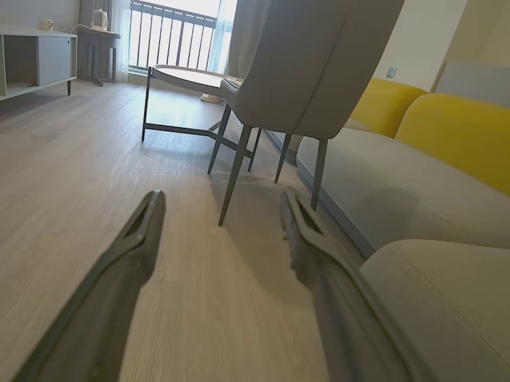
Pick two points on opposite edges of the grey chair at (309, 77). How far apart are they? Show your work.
Physical span ≈ 39.2 cm
Edge pixels: (255, 54), (358, 98)
Span in the image = √((358 - 255)² + (98 - 54)²) = 112 px
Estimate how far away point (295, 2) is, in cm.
83.2
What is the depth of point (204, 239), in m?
1.06
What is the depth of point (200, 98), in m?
3.44
